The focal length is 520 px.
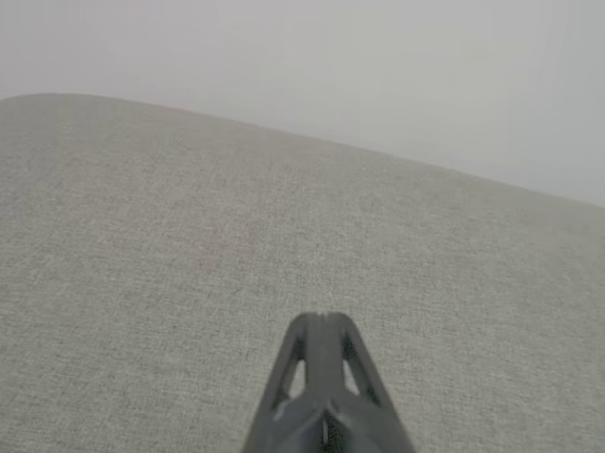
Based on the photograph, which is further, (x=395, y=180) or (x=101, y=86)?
(x=101, y=86)

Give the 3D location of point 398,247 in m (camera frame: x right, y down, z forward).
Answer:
(0.057, 0.012, 0.308)

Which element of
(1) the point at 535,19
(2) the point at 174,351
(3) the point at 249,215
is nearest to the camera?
(2) the point at 174,351

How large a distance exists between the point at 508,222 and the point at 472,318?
0.373ft

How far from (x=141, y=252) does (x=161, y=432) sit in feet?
0.348

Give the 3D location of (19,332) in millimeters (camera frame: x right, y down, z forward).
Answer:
(-119, 45, 220)

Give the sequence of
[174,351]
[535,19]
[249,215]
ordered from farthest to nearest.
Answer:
[535,19], [249,215], [174,351]

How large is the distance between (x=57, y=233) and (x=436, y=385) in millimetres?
205

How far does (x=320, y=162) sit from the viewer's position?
0.388m

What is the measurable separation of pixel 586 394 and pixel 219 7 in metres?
0.462

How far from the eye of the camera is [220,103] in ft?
1.862

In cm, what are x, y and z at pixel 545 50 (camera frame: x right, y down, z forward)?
(24.3, -17.7, 51.5)

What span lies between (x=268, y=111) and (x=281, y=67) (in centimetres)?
4.9

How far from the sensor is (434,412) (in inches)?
8.50

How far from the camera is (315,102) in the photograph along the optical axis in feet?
1.846

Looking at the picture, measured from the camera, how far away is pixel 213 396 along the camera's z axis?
8.17 inches

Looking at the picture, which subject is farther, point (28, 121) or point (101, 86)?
point (101, 86)

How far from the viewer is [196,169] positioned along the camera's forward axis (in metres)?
0.349

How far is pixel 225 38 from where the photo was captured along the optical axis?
53.4 cm

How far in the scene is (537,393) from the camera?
0.764 feet

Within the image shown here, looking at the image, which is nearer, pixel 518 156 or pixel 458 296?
pixel 458 296

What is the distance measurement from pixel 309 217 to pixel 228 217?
50 millimetres

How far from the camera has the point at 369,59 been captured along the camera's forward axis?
0.536 m
